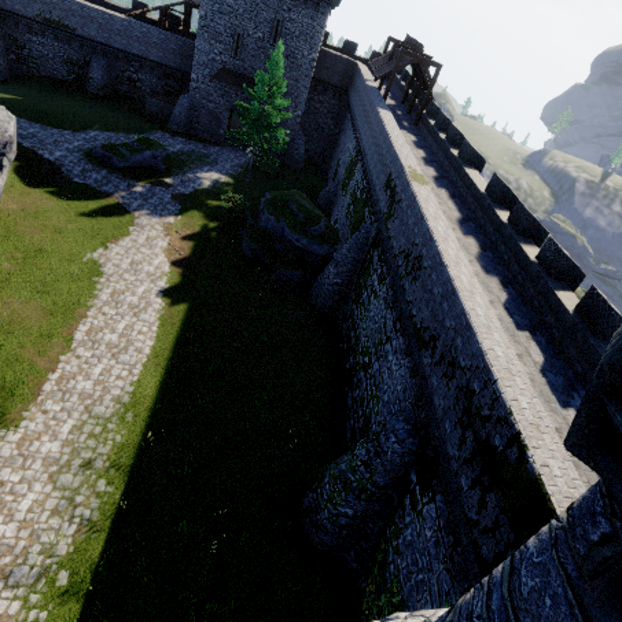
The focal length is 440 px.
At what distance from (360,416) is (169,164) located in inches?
1033

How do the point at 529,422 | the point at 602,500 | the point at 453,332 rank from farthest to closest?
1. the point at 453,332
2. the point at 529,422
3. the point at 602,500

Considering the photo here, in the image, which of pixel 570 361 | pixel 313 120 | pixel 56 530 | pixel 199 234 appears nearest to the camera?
pixel 570 361

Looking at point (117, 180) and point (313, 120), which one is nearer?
point (117, 180)

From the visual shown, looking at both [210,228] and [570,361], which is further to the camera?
[210,228]

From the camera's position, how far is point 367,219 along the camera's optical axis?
25.1 m

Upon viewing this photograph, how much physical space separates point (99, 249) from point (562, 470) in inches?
955

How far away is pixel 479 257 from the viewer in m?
16.3

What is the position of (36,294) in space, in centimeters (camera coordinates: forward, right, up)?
(2082, -1186, 78)

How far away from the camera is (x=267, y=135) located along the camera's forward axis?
32218 millimetres

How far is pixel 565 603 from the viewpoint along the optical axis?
3444mm

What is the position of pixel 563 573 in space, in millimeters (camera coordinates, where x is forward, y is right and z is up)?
(3510, 2106, -2172)

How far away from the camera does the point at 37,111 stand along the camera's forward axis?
35.3 m

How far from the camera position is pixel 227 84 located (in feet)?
127

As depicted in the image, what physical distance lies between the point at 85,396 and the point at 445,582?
14368mm

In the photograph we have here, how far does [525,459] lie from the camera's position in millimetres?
7787

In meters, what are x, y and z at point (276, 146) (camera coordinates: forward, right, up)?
(34.20, -2.49, 12.86)

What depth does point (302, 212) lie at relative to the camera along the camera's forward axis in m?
28.8

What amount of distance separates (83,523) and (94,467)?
1895 mm

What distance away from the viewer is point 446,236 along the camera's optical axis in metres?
14.3

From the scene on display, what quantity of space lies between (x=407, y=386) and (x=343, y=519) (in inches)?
192

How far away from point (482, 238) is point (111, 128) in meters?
31.9

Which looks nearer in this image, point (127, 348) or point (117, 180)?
point (127, 348)
